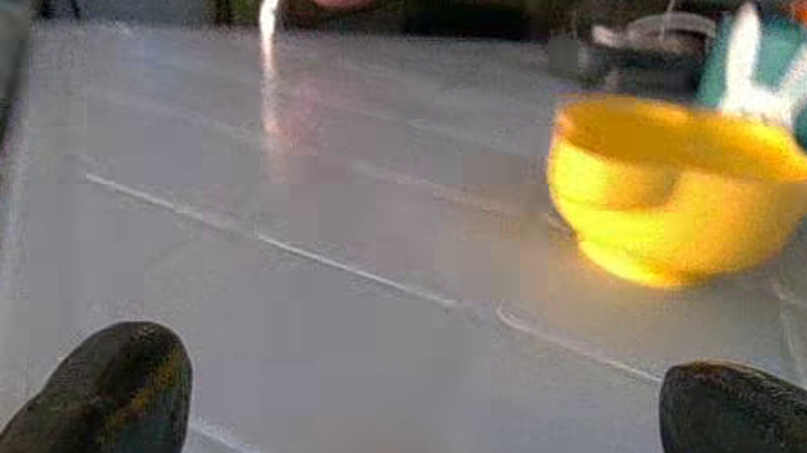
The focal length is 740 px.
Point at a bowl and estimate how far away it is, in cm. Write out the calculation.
Pixel: (674, 194)
Opposite edges: (547, 173), (798, 220)
Span in pixels = √((798 − 547)² + (220 − 173)²) = 255 px
Real span ≈ 9.2 cm
Distance = focal length × real span ÷ span in pixels = 740 × 9.2 ÷ 255 = 26.7 cm
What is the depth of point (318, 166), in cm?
36.9
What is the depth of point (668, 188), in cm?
25.4
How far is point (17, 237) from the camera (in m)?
0.276
